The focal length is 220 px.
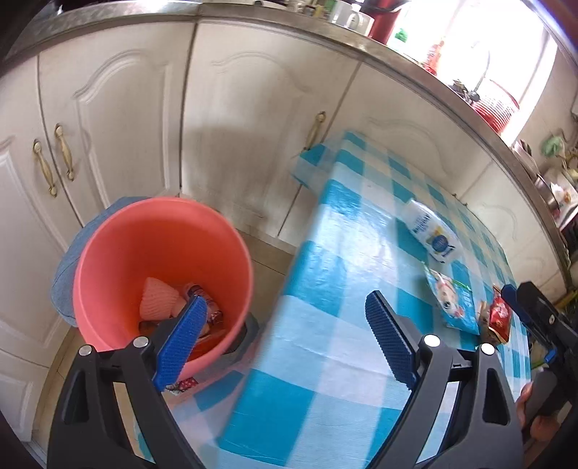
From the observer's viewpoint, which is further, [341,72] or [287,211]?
[287,211]

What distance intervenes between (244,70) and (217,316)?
0.548 m

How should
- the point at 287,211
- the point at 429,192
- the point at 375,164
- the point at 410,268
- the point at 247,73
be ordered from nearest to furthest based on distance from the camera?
1. the point at 410,268
2. the point at 375,164
3. the point at 429,192
4. the point at 247,73
5. the point at 287,211

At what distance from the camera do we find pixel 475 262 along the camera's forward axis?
0.956 ft

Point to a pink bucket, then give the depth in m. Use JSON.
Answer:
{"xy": [119, 249], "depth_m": 0.243}

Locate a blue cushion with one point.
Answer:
[69, 260]

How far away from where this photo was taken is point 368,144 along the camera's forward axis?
417mm

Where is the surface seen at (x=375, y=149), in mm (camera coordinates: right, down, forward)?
(189, -182, 414)

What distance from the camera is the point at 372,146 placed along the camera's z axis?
0.418 metres

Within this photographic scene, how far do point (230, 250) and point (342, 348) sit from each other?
0.188m

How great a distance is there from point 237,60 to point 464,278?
0.633m

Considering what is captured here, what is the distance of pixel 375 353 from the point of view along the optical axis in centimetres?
14.0

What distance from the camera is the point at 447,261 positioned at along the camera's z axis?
222 millimetres

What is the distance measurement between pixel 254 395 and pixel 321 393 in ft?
0.140

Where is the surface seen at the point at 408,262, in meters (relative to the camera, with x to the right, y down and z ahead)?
(0.137, 0.030, 0.218)

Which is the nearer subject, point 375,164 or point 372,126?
point 375,164

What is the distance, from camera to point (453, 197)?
0.452 metres

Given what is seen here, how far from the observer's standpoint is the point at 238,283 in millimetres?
279

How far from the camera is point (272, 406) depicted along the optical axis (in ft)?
0.328
